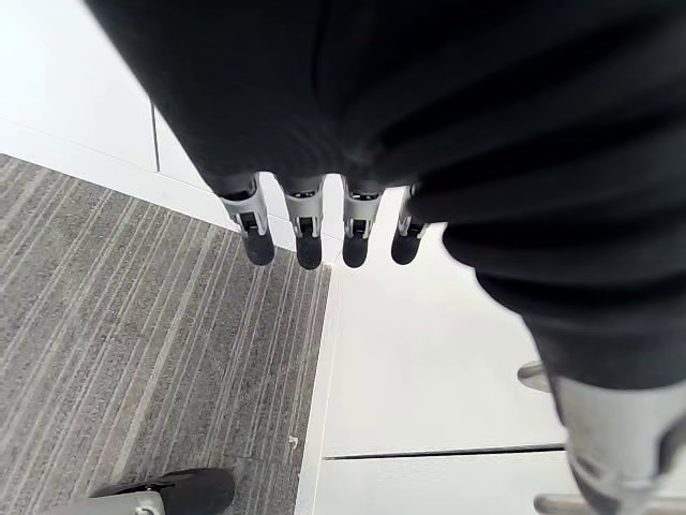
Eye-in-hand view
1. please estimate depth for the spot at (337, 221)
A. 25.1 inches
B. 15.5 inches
A
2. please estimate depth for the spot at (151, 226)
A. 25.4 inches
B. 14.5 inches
A
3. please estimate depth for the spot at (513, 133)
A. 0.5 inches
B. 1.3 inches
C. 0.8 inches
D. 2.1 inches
D
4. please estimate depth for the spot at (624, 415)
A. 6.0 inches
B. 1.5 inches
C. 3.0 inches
C
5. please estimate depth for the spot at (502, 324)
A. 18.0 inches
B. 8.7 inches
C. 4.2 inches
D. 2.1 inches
B
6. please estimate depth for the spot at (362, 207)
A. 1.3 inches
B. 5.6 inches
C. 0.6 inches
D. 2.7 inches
B
